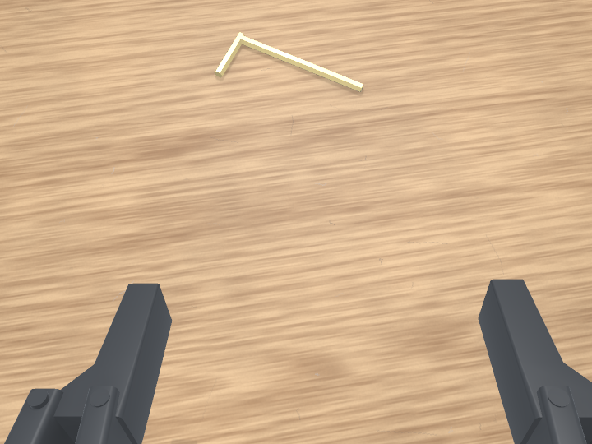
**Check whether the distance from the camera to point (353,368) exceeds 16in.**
no

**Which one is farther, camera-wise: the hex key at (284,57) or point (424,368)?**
The hex key at (284,57) sits farther back.

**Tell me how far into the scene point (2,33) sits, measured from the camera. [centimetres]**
Looks like 26.0cm.

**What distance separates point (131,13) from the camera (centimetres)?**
Roughly 26.6cm from the viewpoint.

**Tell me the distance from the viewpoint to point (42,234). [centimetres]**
Estimated at 22.6cm.

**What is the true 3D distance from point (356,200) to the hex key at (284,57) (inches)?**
3.2in

